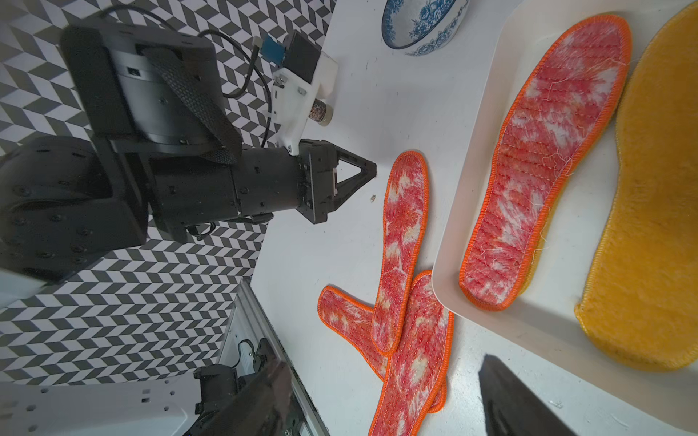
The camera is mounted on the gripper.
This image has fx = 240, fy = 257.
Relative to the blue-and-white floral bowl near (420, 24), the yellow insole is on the right in the image.
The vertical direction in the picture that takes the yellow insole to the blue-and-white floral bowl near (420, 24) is up.
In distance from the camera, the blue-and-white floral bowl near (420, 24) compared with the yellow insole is farther.
